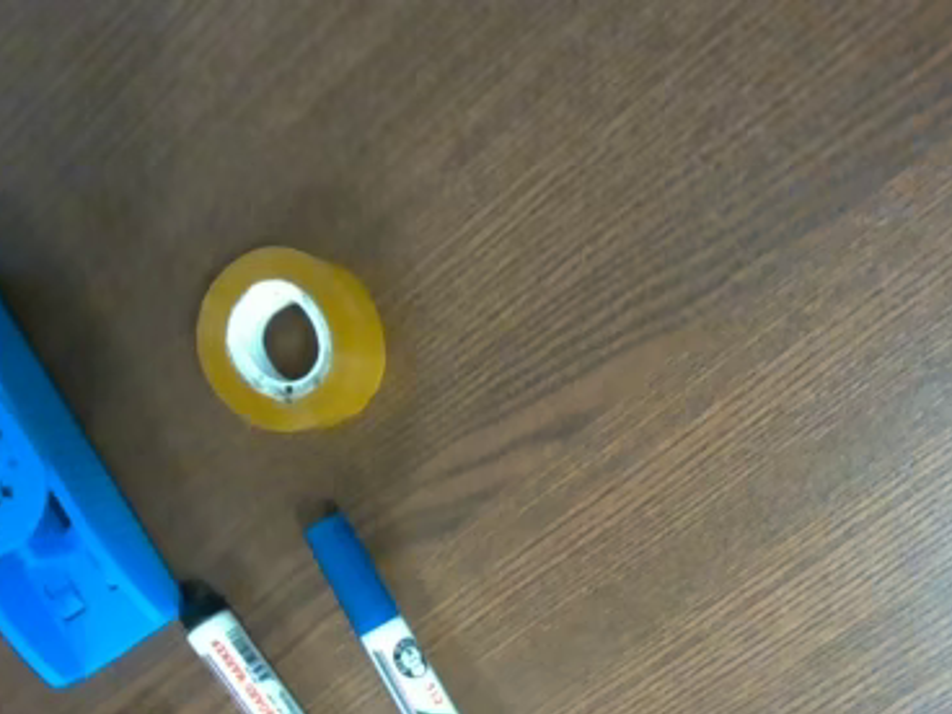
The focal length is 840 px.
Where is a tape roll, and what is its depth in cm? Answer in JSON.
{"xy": [275, 283], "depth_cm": 25.6}
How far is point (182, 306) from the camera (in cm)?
28.2
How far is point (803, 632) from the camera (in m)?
0.255
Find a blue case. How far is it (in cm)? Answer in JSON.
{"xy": [16, 495], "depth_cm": 26.8}
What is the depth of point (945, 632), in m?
0.248
